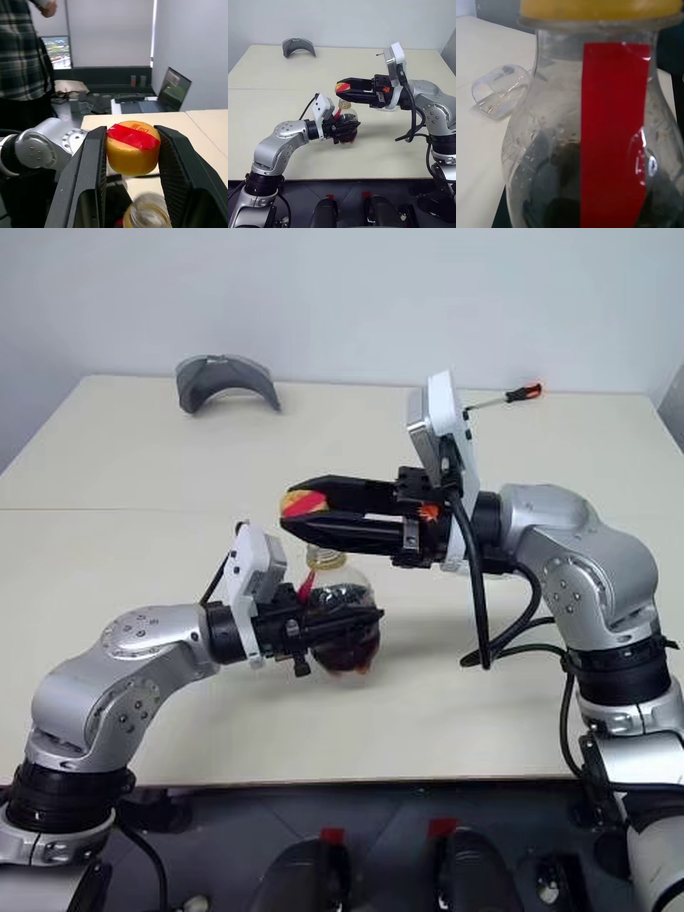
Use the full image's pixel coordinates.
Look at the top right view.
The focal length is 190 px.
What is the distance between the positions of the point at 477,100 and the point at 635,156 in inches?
11.95

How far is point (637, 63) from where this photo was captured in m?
0.083

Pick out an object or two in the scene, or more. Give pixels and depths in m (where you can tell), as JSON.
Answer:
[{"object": "red label strip", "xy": [612, 133], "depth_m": 0.067}, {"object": "dark drink", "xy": [555, 190]}]

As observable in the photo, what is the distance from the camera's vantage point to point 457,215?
6.83 inches

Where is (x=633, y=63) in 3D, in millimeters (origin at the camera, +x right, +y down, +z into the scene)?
(28, -22, 81)

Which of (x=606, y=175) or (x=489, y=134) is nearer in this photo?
(x=606, y=175)

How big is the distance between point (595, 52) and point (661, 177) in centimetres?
5.5

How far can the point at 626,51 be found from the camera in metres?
0.080

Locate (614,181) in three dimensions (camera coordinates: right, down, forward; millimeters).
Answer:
(15, 22, 61)

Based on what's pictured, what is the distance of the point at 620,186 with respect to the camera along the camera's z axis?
0.061 metres

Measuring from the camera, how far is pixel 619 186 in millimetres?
61

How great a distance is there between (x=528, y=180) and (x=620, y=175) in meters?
0.031

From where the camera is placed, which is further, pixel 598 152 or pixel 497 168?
pixel 497 168

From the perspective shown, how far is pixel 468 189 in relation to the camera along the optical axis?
7.65 inches

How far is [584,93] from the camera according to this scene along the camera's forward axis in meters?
0.075

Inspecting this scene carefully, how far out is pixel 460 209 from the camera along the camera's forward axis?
0.582 feet

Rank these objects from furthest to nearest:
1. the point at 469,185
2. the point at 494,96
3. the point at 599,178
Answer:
the point at 494,96 → the point at 469,185 → the point at 599,178

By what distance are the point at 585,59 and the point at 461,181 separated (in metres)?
0.203
